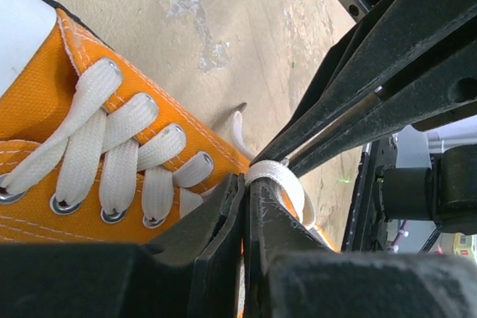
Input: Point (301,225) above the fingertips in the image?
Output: No.
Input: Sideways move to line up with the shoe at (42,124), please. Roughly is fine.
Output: My estimate is 2in left.
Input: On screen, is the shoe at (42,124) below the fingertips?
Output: No.
